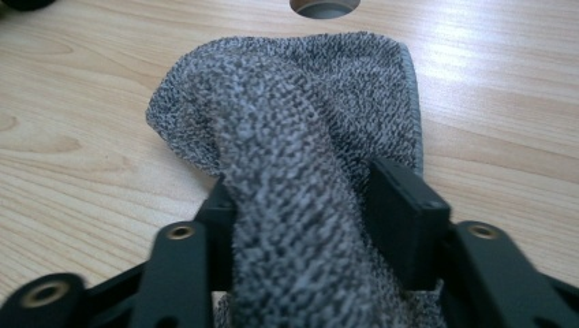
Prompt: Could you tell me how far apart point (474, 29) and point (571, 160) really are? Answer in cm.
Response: Around 9.6 cm

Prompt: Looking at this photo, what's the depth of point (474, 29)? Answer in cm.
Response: Around 17.9 cm

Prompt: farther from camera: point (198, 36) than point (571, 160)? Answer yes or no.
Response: Yes

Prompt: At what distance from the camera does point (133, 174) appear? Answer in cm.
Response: Around 14.5 cm

